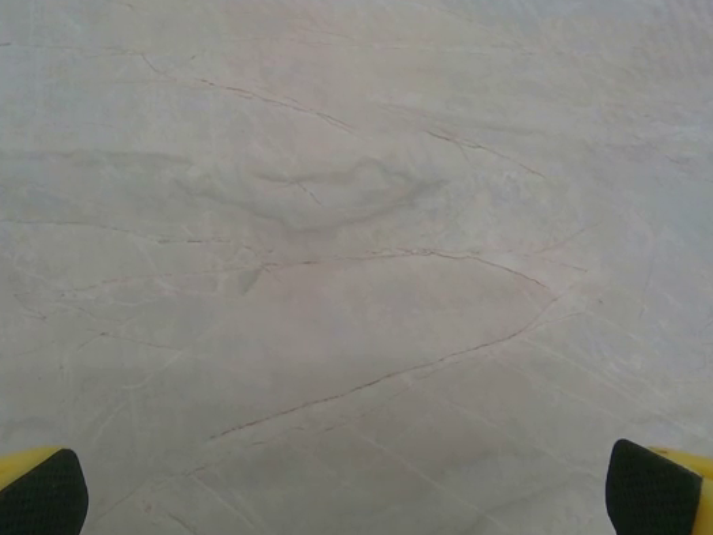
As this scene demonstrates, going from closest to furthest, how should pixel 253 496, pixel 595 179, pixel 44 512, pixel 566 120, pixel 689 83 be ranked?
pixel 44 512 → pixel 253 496 → pixel 595 179 → pixel 566 120 → pixel 689 83

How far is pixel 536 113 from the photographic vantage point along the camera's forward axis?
9.48 inches

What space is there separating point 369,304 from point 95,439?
8.8cm

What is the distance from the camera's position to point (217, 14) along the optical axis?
10.63 inches

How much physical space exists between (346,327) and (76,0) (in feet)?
0.759

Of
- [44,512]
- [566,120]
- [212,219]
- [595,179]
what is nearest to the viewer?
[44,512]

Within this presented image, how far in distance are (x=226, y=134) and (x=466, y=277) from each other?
0.367 ft

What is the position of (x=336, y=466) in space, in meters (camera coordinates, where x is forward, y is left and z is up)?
(0.142, 0.005, -0.053)

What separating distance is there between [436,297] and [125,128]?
0.142 m

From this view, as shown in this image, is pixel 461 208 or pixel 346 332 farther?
pixel 461 208

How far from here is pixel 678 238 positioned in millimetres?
202

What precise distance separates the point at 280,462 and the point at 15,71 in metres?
0.209

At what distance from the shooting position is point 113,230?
0.183m

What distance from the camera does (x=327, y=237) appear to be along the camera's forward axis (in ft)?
0.618

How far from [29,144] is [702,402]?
252 millimetres

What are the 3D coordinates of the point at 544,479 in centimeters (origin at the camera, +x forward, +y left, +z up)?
(14.4, -5.1, -5.8)

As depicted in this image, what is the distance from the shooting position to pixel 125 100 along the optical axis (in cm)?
22.5

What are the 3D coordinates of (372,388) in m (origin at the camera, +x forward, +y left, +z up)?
(0.156, -0.005, -0.035)

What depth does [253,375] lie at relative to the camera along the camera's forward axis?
0.510ft

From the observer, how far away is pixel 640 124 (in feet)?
0.796

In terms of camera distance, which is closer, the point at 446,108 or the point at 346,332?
the point at 346,332

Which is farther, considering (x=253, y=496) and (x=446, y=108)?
(x=446, y=108)

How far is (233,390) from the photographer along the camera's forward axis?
15.2 centimetres
